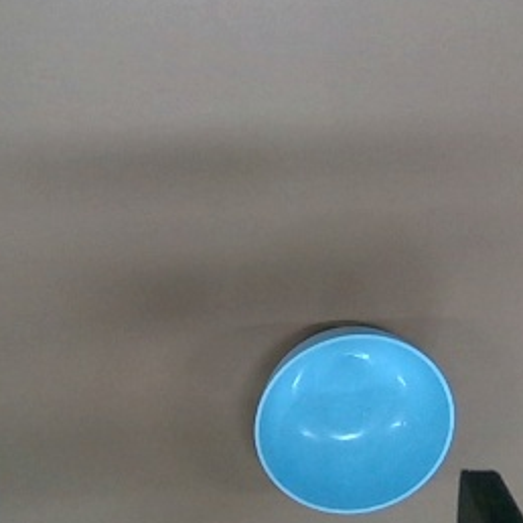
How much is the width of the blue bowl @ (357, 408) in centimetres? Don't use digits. thirteen centimetres
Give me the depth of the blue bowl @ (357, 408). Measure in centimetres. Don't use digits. fifty-six centimetres
